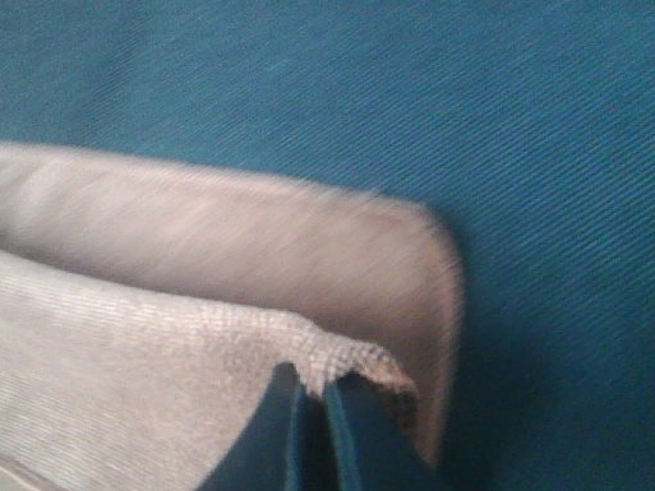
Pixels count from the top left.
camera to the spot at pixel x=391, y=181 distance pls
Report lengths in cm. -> 16.4 centimeters.
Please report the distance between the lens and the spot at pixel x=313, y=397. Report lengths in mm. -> 103 millimeters.
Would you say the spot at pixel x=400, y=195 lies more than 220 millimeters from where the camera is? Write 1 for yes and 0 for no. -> 0
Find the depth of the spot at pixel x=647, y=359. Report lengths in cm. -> 13.6 centimeters.
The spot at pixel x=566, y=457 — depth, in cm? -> 13.7 centimeters.
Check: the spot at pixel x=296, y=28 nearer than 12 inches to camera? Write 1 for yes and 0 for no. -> 1
